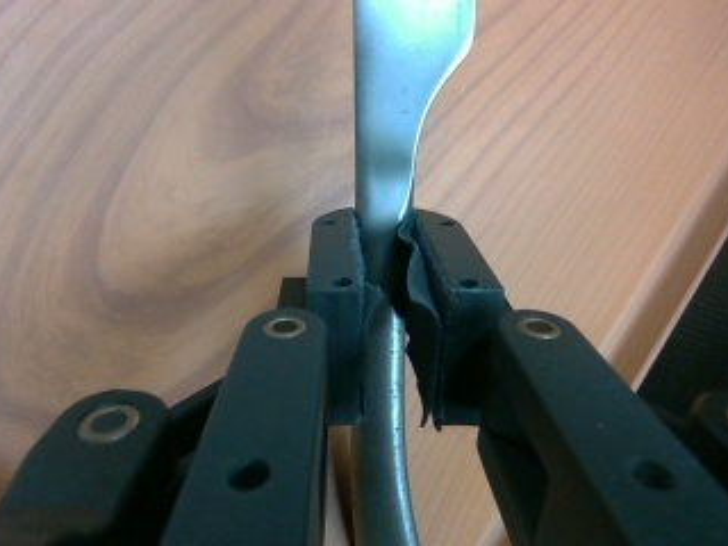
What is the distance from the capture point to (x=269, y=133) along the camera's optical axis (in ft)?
0.410

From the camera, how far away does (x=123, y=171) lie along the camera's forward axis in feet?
0.363

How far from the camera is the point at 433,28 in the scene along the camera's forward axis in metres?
0.091

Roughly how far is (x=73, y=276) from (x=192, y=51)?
59mm

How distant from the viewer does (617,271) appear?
0.180 m

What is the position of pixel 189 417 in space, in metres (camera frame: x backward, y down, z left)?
(-0.070, 0.021, 0.025)

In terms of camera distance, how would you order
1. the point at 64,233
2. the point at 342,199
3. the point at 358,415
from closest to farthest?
the point at 358,415 < the point at 64,233 < the point at 342,199

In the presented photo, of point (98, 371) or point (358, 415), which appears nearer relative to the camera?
point (358, 415)

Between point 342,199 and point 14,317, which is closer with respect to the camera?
point 14,317

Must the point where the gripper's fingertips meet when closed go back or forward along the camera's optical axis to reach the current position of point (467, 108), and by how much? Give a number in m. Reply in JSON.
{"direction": "forward", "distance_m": 0.039}

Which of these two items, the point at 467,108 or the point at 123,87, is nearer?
the point at 123,87

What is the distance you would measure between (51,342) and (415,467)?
102 millimetres

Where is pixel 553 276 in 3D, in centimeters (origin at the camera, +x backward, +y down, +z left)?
(-16.7, 0.1, -6.3)

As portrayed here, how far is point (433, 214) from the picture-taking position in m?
0.107

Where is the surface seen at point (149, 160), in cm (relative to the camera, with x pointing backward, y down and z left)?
(-11.3, -2.6, 5.0)

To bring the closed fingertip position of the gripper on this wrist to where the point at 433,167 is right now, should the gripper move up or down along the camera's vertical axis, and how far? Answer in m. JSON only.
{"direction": "up", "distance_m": 0.033}

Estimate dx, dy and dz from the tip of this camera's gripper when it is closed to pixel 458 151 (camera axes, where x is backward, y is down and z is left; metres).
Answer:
(-0.038, -0.039, -0.022)

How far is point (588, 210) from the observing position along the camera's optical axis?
17.3cm

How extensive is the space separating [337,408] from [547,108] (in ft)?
0.422

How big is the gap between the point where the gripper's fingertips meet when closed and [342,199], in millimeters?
34

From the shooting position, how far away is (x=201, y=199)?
0.388 ft

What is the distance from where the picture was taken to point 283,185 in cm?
12.7

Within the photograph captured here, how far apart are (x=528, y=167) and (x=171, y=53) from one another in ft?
0.363

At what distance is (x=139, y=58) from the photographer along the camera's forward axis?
4.38 inches

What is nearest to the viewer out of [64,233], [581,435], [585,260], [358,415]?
[581,435]

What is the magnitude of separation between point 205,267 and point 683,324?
0.586 ft

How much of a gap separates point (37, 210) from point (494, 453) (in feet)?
0.339
